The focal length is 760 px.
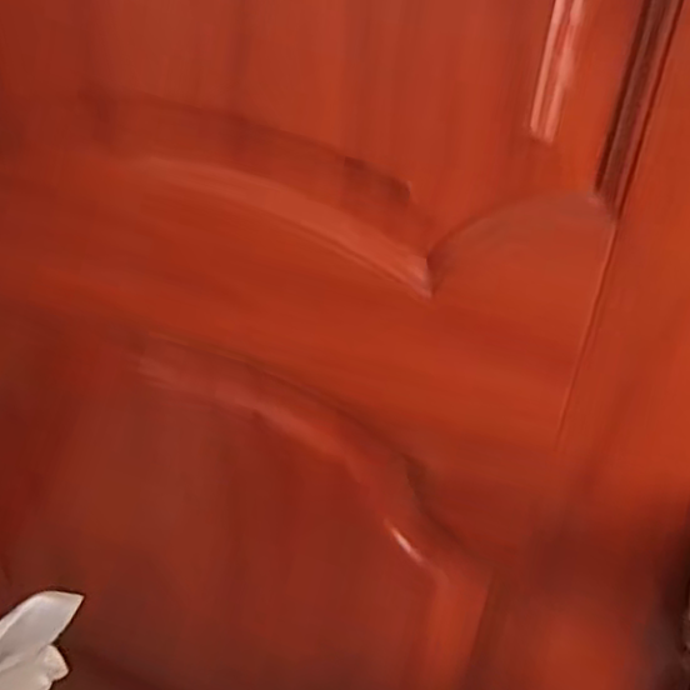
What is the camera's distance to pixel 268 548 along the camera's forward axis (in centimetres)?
62.0

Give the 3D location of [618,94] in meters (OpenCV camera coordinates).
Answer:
(0.129, -0.122, 0.377)

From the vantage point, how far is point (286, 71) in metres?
0.411

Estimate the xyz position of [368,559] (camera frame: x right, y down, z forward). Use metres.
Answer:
(0.014, 0.160, 0.603)

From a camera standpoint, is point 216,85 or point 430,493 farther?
point 430,493

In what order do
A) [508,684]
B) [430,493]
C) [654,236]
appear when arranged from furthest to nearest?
[508,684] → [430,493] → [654,236]

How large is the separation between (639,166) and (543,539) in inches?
10.44

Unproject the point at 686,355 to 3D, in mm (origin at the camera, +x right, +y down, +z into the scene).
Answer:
(178, 3, 434)

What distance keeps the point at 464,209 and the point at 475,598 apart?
30.5 centimetres

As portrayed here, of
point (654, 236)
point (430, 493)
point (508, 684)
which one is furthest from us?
point (508, 684)

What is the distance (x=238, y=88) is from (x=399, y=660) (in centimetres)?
47.2

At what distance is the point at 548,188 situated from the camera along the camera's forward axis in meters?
0.414

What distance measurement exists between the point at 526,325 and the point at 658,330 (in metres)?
0.069

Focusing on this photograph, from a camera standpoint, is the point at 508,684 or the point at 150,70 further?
the point at 508,684

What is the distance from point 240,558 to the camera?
0.638 m

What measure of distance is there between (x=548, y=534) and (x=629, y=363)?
0.485 feet

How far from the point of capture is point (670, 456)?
0.474 metres

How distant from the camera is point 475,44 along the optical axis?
37.6cm

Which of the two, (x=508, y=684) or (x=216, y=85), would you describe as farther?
(x=508, y=684)

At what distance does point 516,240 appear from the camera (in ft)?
1.431

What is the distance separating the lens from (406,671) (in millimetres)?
655

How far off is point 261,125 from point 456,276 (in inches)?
5.72

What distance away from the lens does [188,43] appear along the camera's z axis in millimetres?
417
